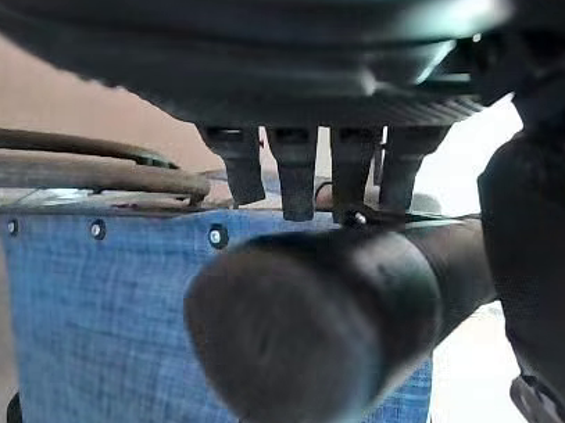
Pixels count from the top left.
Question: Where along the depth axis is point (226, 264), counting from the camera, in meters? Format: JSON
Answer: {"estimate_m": 0.059}

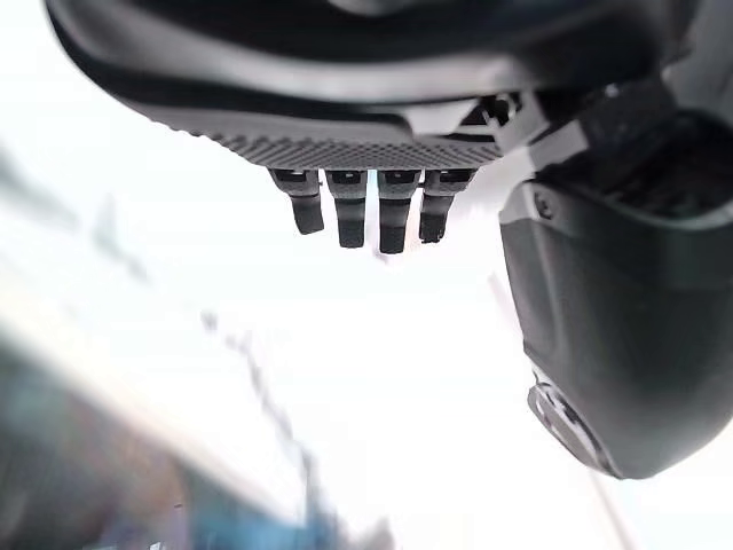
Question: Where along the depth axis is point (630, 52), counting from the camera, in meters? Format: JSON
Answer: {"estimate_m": 0.046}

